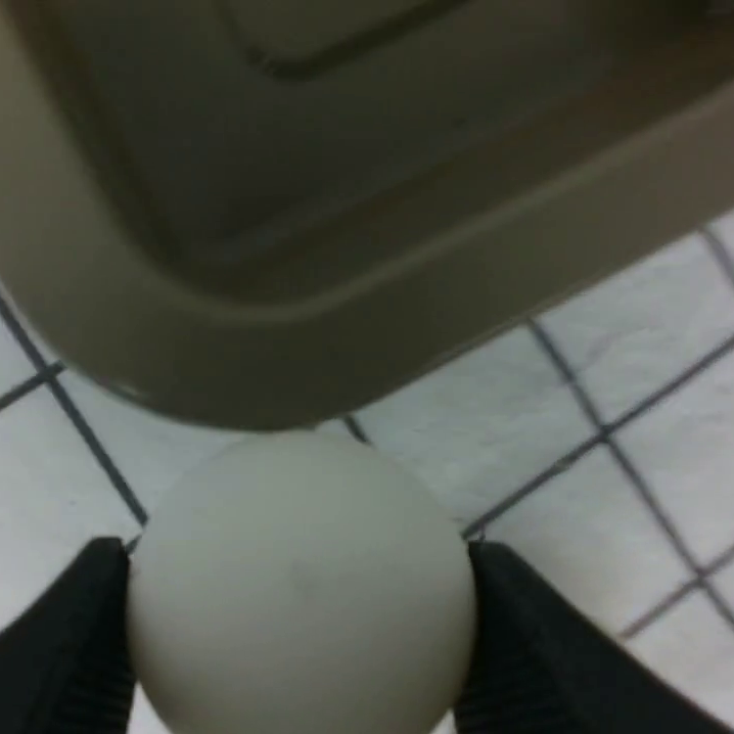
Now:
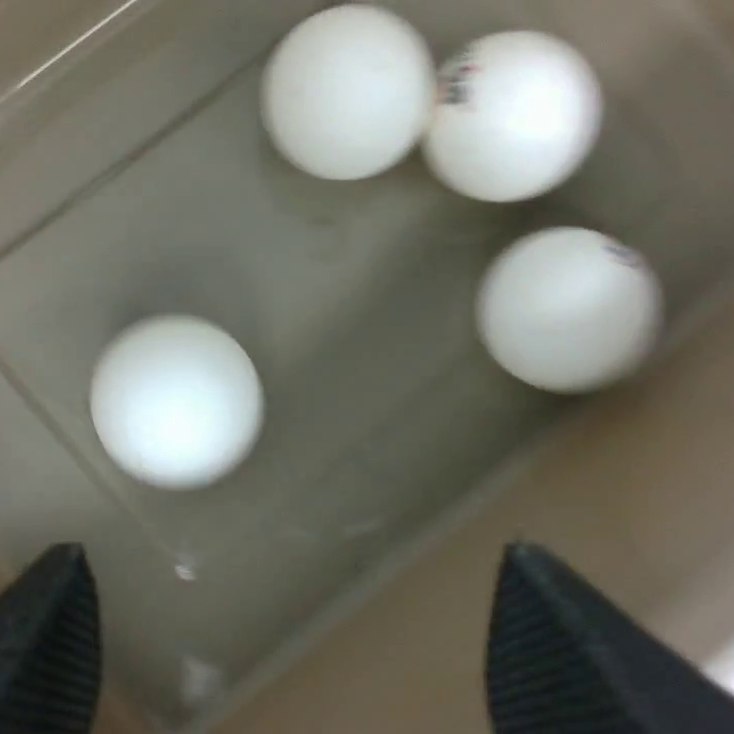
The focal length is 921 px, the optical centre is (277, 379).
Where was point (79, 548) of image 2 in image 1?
on the gripper
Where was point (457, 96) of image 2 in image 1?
out of view
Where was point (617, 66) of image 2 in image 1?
out of view
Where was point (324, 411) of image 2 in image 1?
out of view
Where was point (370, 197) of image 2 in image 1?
out of view
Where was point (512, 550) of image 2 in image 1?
on the gripper
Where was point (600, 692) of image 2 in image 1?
on the gripper
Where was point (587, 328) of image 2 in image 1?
out of view
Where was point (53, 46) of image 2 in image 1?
out of view
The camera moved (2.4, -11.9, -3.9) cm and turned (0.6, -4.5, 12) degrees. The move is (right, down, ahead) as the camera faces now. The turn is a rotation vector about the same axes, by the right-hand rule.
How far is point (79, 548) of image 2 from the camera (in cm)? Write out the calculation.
In image 1: it moves with the camera, so can't triangulate
Depth by eye ≈ 11.3 cm
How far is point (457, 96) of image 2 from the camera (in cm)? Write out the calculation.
In image 1: out of view, so can't triangulate
Depth by eye ≈ 21.5 cm
